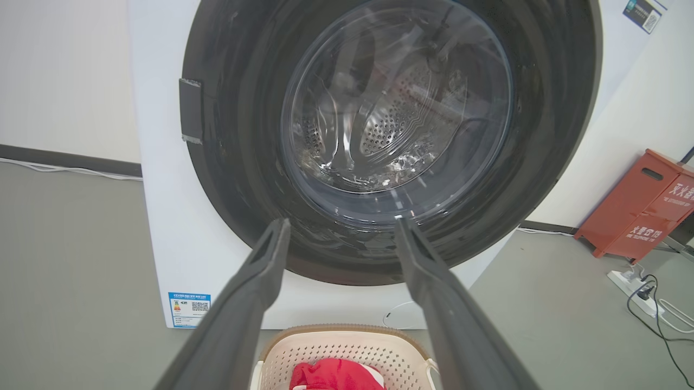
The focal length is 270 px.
Looking at this photo, what's the depth of the power strip at (634, 285)? (in cm) Round it.
Answer:
83 cm
From where the camera stands, is pixel (177, 38) or pixel (316, 306) closer?
Answer:
pixel (177, 38)
Pixel (588, 339) — depth? (in cm) Round it.
Answer:
67 cm
Camera distance of pixel (86, 269)? (in cm) Round it.
Answer:
53 cm
I want to know how far pixel (490, 203) is from the camera. (in cm) Round it.
Answer:
38 cm
How far is it from pixel (588, 339) over to the power strip at (634, 285)? (in cm) Round it.
Answer:
37 cm
